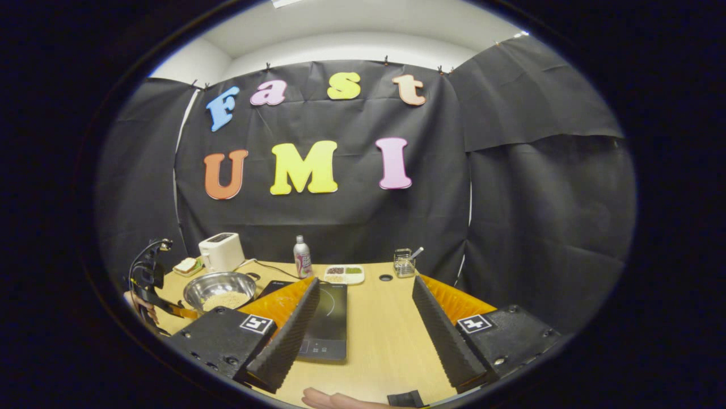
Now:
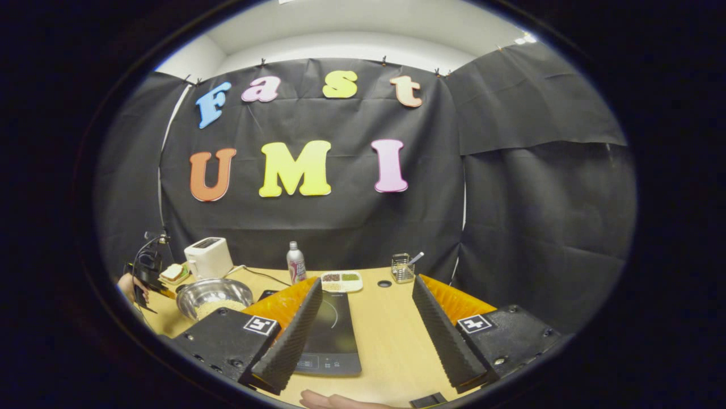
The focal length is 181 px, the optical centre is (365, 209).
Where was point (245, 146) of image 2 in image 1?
[256, 148]
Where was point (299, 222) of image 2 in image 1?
[307, 218]
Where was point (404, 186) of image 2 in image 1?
[407, 183]
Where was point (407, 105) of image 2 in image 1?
[410, 103]
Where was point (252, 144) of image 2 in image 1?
[262, 145]
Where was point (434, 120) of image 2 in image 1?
[438, 118]
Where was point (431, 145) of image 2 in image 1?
[436, 142]
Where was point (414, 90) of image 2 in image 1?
[417, 88]
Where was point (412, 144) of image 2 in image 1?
[416, 141]
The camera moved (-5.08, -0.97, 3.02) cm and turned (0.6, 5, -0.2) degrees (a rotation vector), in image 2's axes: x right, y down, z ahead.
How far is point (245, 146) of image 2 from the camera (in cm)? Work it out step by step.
Same point in image 1: (256, 148)
Lens distortion: too large to triangulate
Depth ~ 73.4 cm
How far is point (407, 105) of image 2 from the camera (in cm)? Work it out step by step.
Same point in image 1: (410, 103)
Lens distortion: too large to triangulate
Depth ~ 87.8 cm
